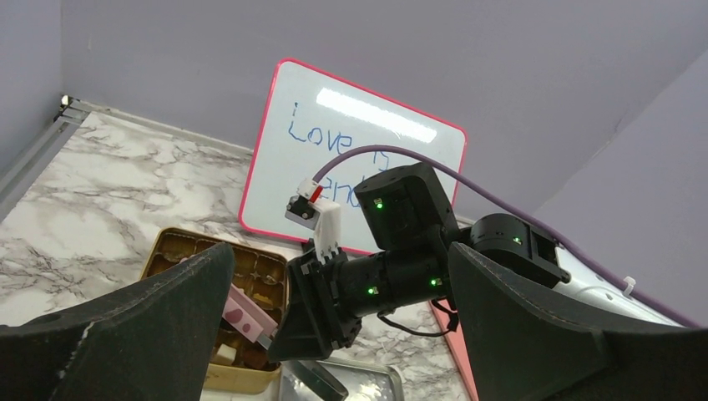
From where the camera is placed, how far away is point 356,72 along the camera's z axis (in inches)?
28.49

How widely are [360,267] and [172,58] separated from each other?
1.841 ft

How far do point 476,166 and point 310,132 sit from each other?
502 mm

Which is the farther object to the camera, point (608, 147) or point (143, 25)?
point (608, 147)

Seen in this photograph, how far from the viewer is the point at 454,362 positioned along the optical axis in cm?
62.8

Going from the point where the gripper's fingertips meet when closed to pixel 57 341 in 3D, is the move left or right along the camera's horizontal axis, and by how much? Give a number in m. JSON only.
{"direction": "left", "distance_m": 0.043}

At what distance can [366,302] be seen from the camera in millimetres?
340

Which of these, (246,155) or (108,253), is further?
(246,155)

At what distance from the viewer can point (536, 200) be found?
1071mm

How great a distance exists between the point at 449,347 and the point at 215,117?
637 millimetres

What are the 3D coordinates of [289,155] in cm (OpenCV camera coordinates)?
(-11.6, -8.4, 61.8)

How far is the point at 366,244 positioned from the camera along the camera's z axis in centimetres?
68.5

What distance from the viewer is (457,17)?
26.96 inches

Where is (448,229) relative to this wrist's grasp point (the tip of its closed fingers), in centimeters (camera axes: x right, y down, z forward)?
(8.7, 0.2, 16.5)

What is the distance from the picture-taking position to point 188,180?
0.639m

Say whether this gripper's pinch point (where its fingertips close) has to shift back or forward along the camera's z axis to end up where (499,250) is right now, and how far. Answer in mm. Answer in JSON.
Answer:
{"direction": "forward", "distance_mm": 131}

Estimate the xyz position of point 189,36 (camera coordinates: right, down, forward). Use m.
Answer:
(-0.295, -0.297, 0.632)

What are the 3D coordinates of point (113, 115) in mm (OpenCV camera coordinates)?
(-465, -169, 681)

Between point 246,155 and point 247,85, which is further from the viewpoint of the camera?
point 246,155

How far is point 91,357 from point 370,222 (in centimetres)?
26.2

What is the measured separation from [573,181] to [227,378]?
3.329ft

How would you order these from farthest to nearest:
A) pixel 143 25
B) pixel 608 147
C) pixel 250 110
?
pixel 608 147 → pixel 250 110 → pixel 143 25

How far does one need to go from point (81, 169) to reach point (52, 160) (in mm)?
39

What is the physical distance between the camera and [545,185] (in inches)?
40.78

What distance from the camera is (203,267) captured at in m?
0.119

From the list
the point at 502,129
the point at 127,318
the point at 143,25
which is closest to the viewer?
the point at 127,318

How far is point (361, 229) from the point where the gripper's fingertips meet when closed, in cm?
53.0
